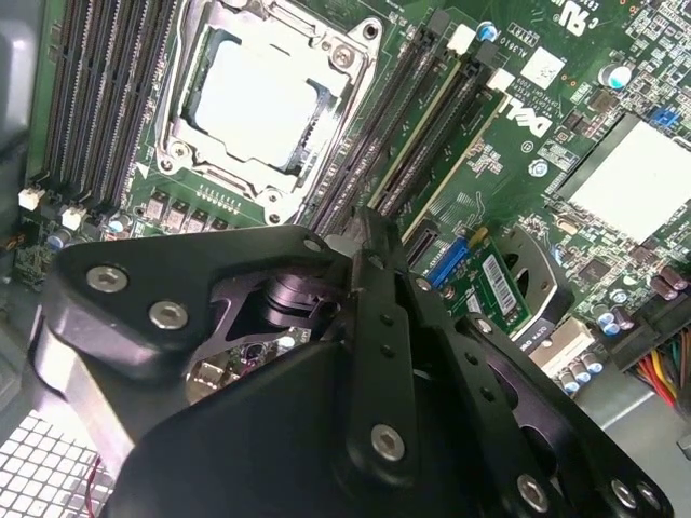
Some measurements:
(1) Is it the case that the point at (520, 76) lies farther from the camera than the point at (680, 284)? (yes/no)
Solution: No
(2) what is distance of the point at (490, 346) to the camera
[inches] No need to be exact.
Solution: 5 inches
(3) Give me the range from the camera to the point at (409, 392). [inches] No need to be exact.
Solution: 3 inches
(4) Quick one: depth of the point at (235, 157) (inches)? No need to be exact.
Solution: 8 inches
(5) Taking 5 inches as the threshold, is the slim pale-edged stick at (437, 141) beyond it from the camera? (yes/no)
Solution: Yes
